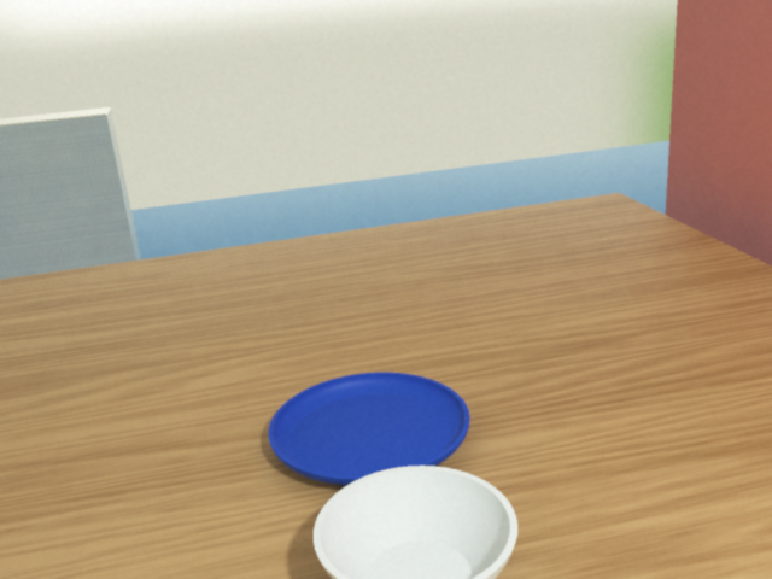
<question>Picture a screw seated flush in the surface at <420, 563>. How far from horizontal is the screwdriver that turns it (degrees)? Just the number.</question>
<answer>90</answer>
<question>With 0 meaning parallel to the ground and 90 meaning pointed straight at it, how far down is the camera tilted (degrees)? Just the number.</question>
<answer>22</answer>
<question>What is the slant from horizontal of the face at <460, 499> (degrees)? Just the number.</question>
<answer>60</answer>
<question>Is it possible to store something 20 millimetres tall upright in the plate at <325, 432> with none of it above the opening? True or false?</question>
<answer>False.</answer>
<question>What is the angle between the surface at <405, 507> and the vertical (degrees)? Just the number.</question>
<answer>35</answer>
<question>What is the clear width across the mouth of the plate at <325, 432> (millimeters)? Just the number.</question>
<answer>129</answer>
